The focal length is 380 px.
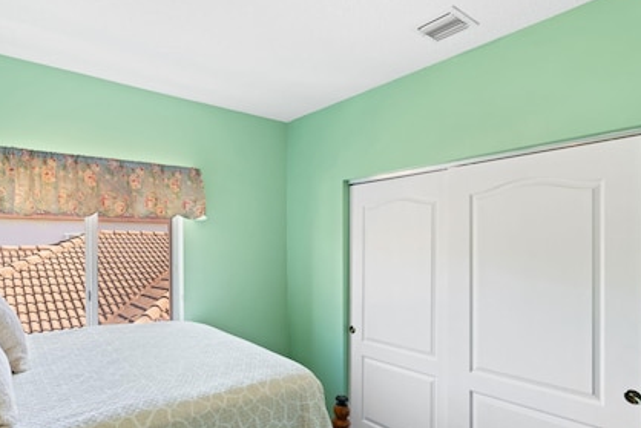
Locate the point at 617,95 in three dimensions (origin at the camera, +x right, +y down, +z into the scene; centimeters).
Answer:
(124, -48, 177)

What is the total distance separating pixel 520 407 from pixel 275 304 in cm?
197

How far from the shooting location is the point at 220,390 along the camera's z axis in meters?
1.30

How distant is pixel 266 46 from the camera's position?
7.24ft

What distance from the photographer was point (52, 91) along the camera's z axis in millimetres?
2340

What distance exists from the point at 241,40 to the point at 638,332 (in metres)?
2.30

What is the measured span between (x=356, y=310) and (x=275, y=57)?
5.87 feet

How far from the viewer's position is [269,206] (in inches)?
130

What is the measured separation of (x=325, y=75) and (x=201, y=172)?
118 centimetres

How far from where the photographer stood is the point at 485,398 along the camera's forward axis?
6.61 feet

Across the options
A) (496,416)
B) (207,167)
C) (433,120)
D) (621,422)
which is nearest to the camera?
(621,422)

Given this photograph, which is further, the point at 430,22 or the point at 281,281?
the point at 281,281

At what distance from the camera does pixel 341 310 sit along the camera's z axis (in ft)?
9.29

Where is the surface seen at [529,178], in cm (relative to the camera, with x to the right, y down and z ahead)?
(102, -15, 198)

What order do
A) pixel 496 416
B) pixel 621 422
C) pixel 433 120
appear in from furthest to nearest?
1. pixel 433 120
2. pixel 496 416
3. pixel 621 422

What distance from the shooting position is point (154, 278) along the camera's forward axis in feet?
9.19

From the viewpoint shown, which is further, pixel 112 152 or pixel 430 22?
pixel 112 152

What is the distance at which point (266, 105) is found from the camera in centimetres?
309

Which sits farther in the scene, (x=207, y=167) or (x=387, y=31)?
(x=207, y=167)

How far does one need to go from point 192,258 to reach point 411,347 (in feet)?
5.69

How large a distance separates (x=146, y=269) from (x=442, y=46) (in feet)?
8.09

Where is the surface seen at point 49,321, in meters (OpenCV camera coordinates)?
(-1.81, 0.72, 2.29)

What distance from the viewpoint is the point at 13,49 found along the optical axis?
214cm
